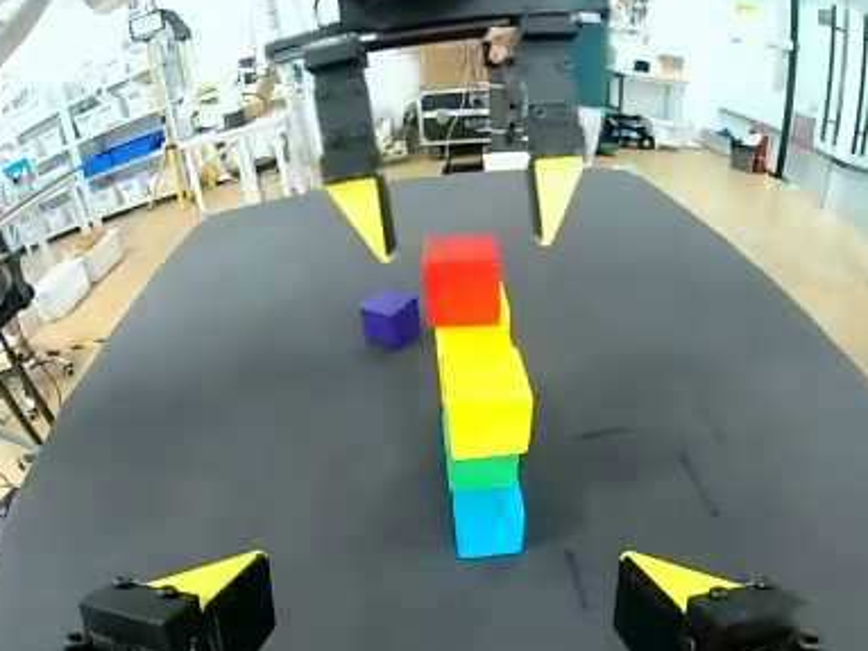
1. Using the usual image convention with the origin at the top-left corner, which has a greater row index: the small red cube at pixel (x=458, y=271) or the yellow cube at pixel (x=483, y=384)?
the yellow cube
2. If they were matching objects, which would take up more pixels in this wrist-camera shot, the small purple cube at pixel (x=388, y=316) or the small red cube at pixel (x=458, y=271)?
the small red cube
